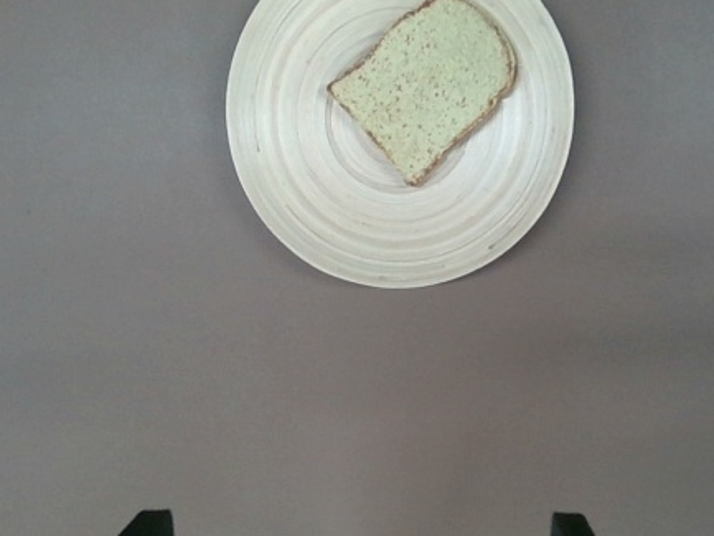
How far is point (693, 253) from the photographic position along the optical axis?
58.2 centimetres

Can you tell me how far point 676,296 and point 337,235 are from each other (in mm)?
330

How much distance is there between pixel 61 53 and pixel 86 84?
0.035 meters

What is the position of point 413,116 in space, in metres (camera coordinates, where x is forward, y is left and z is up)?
(0.569, -0.050, 0.133)

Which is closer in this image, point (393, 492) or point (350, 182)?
point (350, 182)

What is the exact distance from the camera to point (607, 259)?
59.5 centimetres

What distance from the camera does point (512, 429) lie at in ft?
2.074

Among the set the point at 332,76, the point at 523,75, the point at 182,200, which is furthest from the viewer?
the point at 182,200

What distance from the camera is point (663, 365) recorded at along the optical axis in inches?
23.73

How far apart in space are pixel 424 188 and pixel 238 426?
12.25 inches

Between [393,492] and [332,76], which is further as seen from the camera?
[393,492]

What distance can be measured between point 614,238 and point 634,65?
15.6cm

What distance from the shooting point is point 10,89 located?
638mm

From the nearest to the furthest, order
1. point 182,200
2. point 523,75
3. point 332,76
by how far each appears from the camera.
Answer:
1. point 523,75
2. point 332,76
3. point 182,200

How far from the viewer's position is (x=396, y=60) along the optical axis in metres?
0.563

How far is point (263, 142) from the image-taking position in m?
0.594

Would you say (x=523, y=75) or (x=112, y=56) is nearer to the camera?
(x=523, y=75)

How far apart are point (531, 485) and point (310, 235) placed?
34.2 centimetres

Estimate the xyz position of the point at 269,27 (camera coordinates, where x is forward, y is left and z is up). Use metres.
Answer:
(0.572, 0.074, 0.208)

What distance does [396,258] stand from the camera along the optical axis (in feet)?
1.962

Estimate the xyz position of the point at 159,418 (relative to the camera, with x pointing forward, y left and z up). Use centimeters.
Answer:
(67.7, 20.7, -15.8)

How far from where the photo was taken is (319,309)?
0.639 meters

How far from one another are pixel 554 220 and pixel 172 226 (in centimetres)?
37.0
